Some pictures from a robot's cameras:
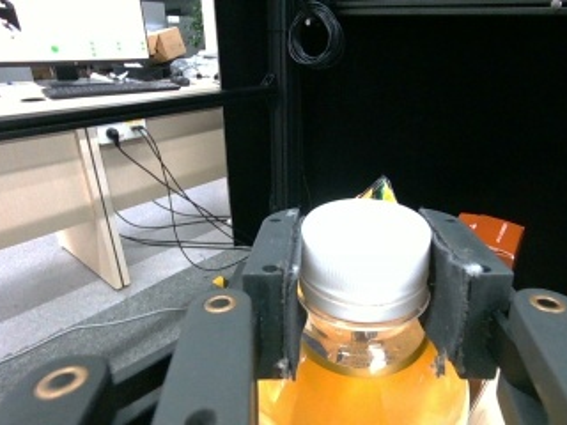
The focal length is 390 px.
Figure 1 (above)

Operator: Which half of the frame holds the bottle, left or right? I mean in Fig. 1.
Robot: right
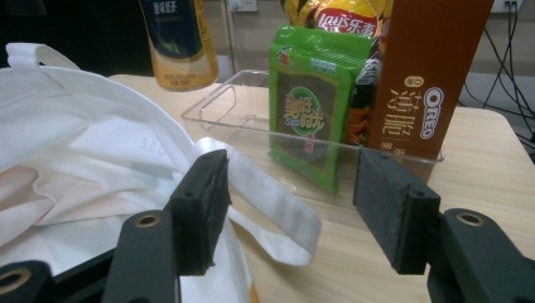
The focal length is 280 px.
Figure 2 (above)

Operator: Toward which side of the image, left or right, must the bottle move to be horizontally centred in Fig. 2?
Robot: right
